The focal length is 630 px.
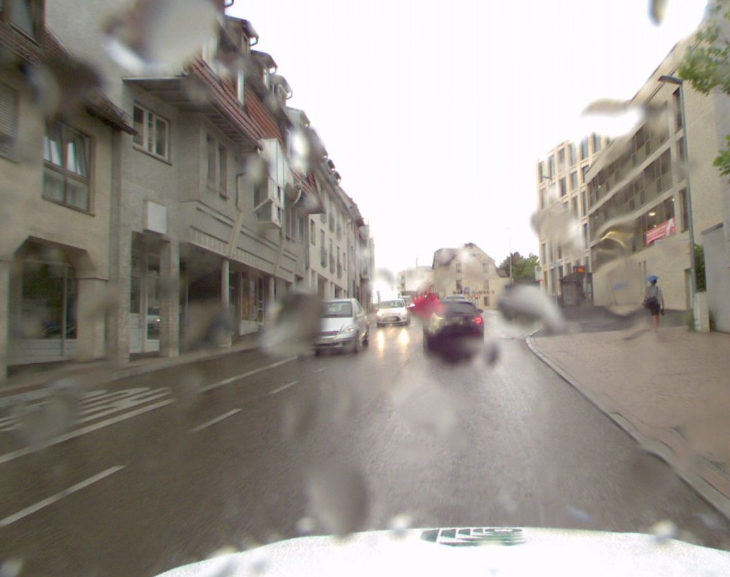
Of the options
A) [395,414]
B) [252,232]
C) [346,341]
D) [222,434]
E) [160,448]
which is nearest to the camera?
[160,448]

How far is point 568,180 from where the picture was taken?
75629 millimetres

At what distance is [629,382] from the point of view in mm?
9541

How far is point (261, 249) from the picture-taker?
26160 mm

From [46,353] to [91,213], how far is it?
14.2 ft

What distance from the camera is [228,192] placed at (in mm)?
22317

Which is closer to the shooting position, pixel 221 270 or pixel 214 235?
pixel 214 235

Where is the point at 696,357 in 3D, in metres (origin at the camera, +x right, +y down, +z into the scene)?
(6.89, 1.40, 12.01)

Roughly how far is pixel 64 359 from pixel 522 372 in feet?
42.6

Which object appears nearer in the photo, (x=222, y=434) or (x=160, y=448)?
(x=160, y=448)

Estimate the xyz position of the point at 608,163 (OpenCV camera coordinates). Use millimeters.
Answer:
(19596, -9799, 47383)

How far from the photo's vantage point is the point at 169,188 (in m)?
19.4

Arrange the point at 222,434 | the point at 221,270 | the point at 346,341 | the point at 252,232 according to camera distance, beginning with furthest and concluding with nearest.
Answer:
the point at 221,270 → the point at 252,232 → the point at 346,341 → the point at 222,434

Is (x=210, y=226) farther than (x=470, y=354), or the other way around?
(x=210, y=226)

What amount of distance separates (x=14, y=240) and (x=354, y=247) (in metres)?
41.7

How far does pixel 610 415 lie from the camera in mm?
7345

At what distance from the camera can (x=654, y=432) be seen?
6.20 m

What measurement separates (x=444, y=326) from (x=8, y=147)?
10.5 meters

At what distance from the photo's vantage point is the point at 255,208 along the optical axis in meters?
24.8

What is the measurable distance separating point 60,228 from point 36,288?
6.91 m

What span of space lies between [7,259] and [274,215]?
40.3 feet

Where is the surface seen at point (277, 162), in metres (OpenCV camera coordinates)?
(-3.24, -4.96, 25.92)

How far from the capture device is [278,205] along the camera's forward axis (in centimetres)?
2581
